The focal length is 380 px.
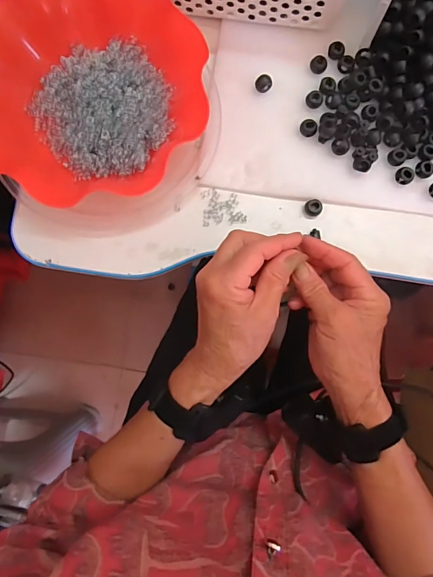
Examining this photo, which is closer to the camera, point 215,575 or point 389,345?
point 215,575

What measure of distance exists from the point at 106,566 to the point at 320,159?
14.76 inches

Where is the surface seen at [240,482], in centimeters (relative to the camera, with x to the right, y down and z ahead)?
(2.3, 17.9, 36.1)

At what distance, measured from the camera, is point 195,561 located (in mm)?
248

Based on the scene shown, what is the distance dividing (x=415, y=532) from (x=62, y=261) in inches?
15.67

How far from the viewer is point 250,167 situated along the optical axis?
38.8cm

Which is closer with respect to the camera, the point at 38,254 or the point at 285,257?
the point at 285,257

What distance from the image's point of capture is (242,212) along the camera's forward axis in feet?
1.266

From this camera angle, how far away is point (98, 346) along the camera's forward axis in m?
1.110

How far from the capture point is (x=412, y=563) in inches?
12.34

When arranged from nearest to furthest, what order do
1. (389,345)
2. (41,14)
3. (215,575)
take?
(215,575)
(41,14)
(389,345)

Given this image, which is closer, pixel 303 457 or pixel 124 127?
pixel 124 127

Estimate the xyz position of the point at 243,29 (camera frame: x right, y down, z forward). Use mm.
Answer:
(30, -279, 384)

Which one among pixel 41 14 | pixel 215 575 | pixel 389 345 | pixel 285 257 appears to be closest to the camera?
pixel 215 575

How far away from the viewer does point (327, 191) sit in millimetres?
380

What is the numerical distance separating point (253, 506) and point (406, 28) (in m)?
0.452

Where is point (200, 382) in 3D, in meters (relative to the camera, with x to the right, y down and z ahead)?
(-0.013, 0.075, 0.311)

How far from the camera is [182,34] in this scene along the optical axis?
0.343 m

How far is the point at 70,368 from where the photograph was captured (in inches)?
43.56

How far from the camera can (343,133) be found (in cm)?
37.0

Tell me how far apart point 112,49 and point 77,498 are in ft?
1.386

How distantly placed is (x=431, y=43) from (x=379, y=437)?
0.364m

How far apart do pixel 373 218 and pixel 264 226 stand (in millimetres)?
116
